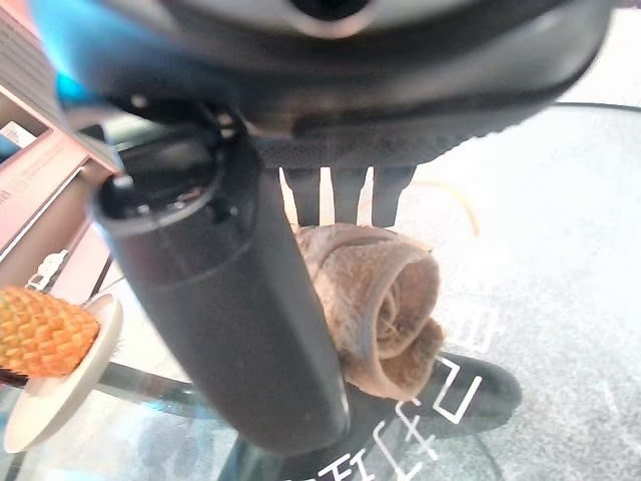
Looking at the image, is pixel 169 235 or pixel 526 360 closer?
pixel 169 235

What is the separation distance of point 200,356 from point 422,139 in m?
0.065

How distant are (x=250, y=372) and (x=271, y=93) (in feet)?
0.188

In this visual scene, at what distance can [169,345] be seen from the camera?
0.211 feet

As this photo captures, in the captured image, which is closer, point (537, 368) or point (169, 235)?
point (169, 235)

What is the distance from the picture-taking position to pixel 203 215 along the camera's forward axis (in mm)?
52

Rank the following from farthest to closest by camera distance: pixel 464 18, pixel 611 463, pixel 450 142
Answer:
pixel 611 463 > pixel 450 142 > pixel 464 18

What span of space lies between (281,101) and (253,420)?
0.240 ft

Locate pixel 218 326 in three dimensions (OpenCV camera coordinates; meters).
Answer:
(-0.020, 0.016, 0.061)

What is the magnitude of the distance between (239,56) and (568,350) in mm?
496

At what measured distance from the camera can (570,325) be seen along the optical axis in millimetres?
396

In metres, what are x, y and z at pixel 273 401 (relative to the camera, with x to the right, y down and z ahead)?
(-0.011, 0.037, 0.074)

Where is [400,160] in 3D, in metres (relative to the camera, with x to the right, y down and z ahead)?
(0.019, -0.021, 0.070)

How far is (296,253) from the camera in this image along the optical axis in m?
0.072

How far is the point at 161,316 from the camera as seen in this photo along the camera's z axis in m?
0.060

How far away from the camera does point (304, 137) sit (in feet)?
0.200

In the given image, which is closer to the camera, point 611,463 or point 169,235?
point 169,235

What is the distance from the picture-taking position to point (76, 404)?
278mm

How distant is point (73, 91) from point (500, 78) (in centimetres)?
6.9

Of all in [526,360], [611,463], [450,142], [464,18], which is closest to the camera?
[464,18]

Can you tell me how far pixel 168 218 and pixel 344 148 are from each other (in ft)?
0.122

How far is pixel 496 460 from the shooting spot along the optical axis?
370 mm

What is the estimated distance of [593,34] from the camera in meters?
0.044
